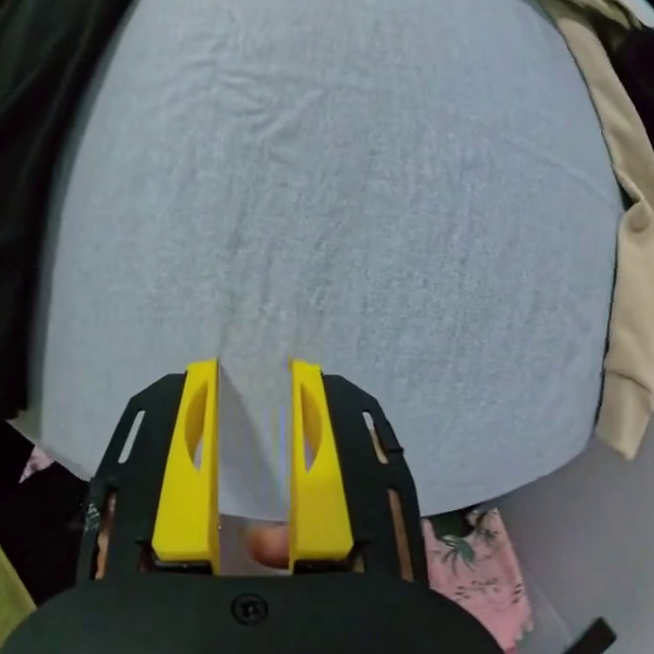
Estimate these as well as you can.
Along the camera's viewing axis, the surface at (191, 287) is 0.21m out.
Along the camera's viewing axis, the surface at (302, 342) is 0.23m out.
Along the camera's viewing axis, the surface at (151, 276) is 0.20m out.
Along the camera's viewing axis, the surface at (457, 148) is 0.23m out.
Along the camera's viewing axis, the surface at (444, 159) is 0.23m out.
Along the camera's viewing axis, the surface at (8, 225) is 0.15m out.
